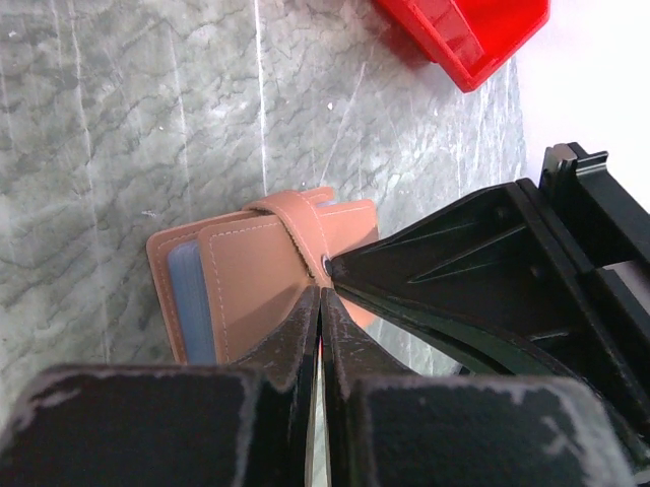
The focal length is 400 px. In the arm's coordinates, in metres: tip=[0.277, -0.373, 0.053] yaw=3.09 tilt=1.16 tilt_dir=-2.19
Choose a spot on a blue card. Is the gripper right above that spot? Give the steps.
Blue card: pixel (191, 304)
Where the gripper would land: (252, 289)
Gap right in the picture ≈ -0.038 m
Gap up in the picture ≈ -0.002 m
Picture right, in the arm's axes = (cos(yaw), sin(yaw)) = (cos(3.09), sin(3.09)) = (-0.999, 0.052)
Picture up, in the arm's axes = (-sin(yaw), cos(yaw)) = (-0.052, -0.999)
Move = gap right · picture right + gap up · picture up = -0.038 · (-0.999, 0.052) + (-0.002) · (-0.052, -0.999) = (0.038, 0.000) m
Target = tip + move = (0.277, -0.373) + (0.038, 0.000) = (0.315, -0.373) m
Length of the move = √(0.038² + 0.000²) = 0.038 m
Lined up (within 0.02 m)? 0.038 ≥ 0.02, so no
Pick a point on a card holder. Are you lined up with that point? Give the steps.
Card holder: pixel (265, 278)
Where the gripper would land: (252, 289)
Gap right in the picture ≈ -0.017 m (as if seen from straight overhead; perspective puts the point's pixel right of the landing spot)
Gap up in the picture ≈ 0.007 m
Picture right, in the arm's axes = (cos(yaw), sin(yaw)) = (cos(3.09), sin(3.09)) = (-0.999, 0.052)
Picture up, in the arm's axes = (-sin(yaw), cos(yaw)) = (-0.052, -0.999)
Move = gap right · picture right + gap up · picture up = -0.017 · (-0.999, 0.052) + 0.007 · (-0.052, -0.999) = (0.017, -0.008) m
Target = tip + move = (0.277, -0.373) + (0.017, -0.008) = (0.294, -0.381) m
Length of the move = √(0.017² + (-0.008)²) = 0.019 m
Lined up (within 0.02 m)? 0.019 < 0.02, so yes
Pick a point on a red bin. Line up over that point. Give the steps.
Red bin: pixel (462, 30)
Where the gripper would land: (252, 289)
Gap right in the picture ≈ 0.127 m
Gap up in the picture ≈ 0.155 m
Picture right, in the arm's axes = (cos(yaw), sin(yaw)) = (cos(3.09), sin(3.09)) = (-0.999, 0.052)
Picture up, in the arm's axes = (-sin(yaw), cos(yaw)) = (-0.052, -0.999)
Move = gap right · picture right + gap up · picture up = 0.127 · (-0.999, 0.052) + 0.155 · (-0.052, -0.999) = (-0.135, -0.148) m
Target = tip + move = (0.277, -0.373) + (-0.135, -0.148) = (0.142, -0.521) m
Length of the move = √((-0.135)² + (-0.148)²) = 0.200 m
Already lined up (within 0.02 m)? 0.200 ≥ 0.02, so no
